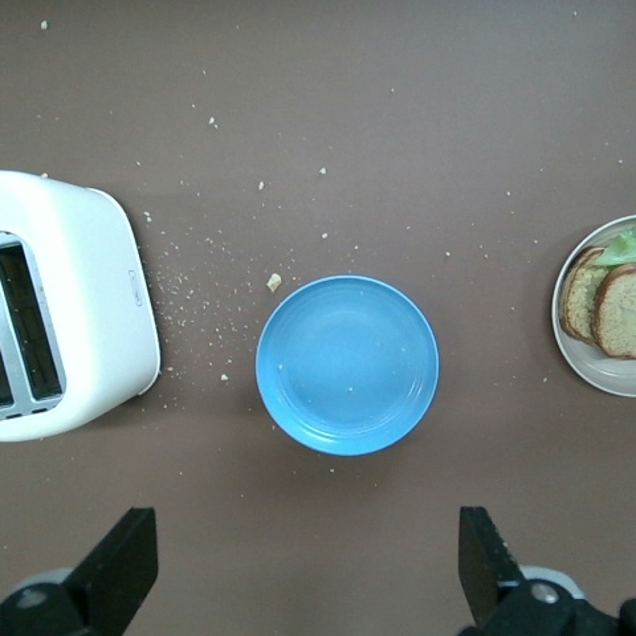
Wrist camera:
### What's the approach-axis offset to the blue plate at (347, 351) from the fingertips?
roughly 0.409 m

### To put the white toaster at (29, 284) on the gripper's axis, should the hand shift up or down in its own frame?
up

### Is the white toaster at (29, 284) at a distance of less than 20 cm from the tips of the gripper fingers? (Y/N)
N

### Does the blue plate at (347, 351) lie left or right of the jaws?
right

